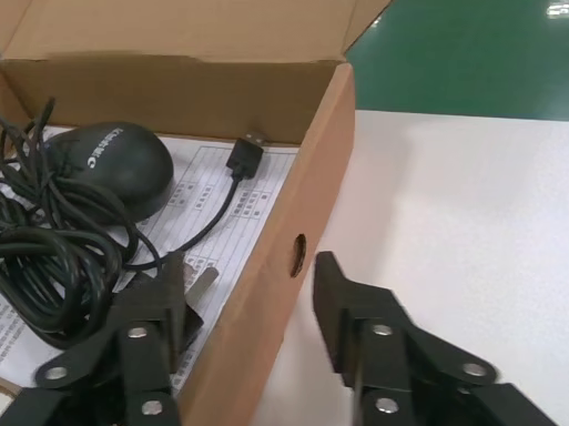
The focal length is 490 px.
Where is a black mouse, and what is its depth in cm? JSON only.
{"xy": [112, 152], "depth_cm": 23.3}
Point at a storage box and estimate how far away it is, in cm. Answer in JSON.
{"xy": [191, 61], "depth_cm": 24.2}
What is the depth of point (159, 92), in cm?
26.4
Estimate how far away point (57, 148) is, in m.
0.248
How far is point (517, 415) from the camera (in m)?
0.087
